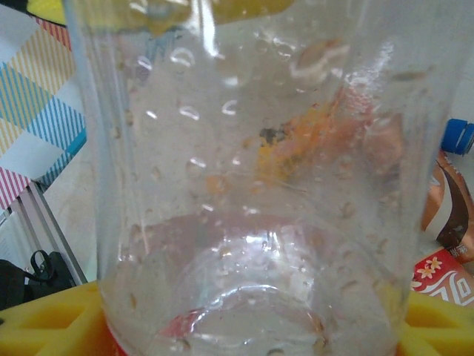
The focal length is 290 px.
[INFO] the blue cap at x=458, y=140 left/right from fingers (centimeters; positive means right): 19.8
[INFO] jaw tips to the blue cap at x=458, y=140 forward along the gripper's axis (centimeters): 17.9
